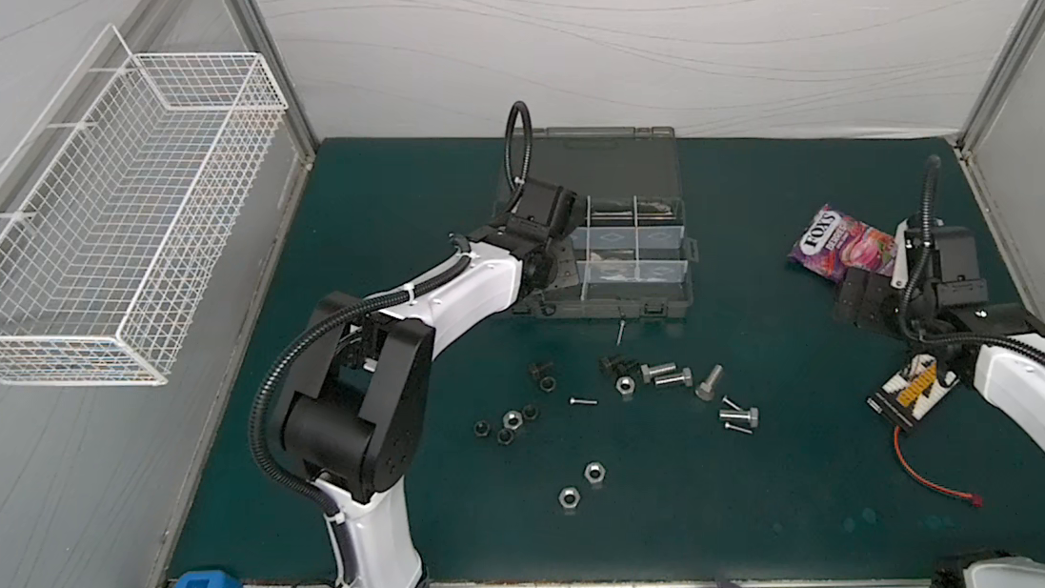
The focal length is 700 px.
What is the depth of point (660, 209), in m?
1.136
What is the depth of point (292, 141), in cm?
123.8
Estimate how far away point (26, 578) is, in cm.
66.2
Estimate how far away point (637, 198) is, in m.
1.099
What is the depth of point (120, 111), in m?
0.755
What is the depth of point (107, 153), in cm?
73.5
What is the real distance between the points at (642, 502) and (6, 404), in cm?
65.2
